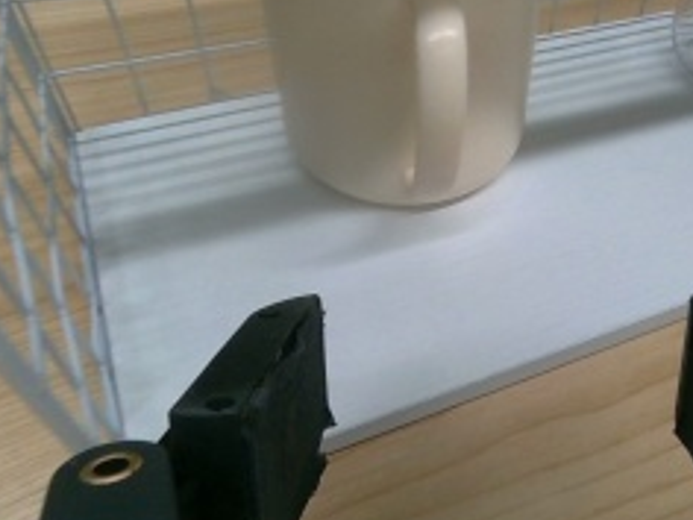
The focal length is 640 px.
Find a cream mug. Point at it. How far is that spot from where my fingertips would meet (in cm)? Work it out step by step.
Where the fingertips would meet: at (495, 348), depth ≈ 11.4 cm
Cream mug: at (397, 71), depth ≈ 16.8 cm
Forward = object depth − fingertip depth = 16.8 − 11.4 = 5.4 cm
Right of the fingertips ≈ -2.1 cm
Down from the fingertips ≈ -6.9 cm
Distance = √(forward² + right² + down²) = √(5.4² + (-2.1)² + (-6.9)²) = 9.0 cm
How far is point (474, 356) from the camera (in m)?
0.181
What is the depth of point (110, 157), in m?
0.225
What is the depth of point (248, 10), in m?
0.316
